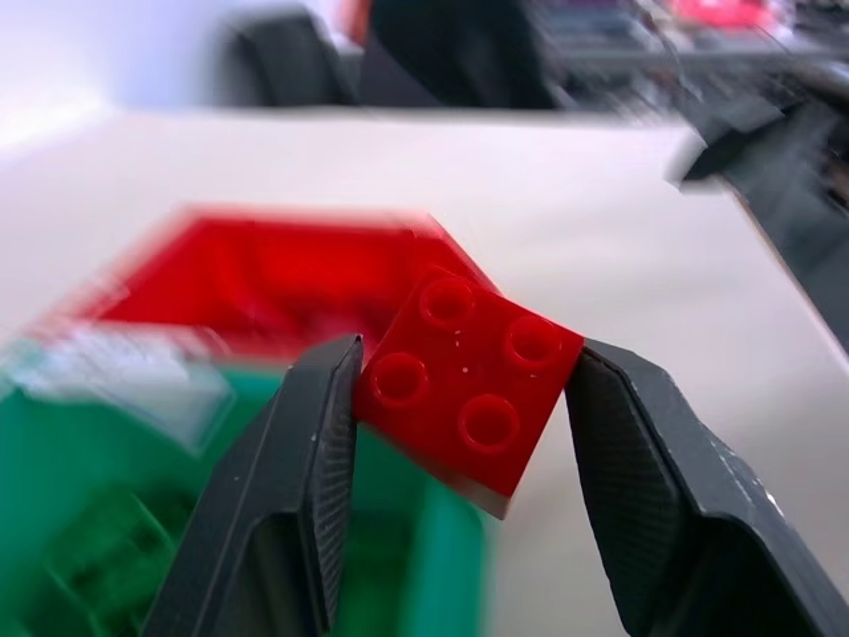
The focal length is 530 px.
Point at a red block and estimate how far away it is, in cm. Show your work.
Pixel: (464, 378)
Edges: (378, 345), (543, 427)
Apparent size = sqrt((543 - 378)^2 + (427 - 345)^2) = 184 px
True size: about 3.2 cm
Distance = focal length * true size / apparent size = 530 * 3.2 / 184 = 9.2 cm
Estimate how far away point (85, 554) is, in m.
0.186
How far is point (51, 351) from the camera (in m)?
0.197
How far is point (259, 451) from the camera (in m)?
0.064
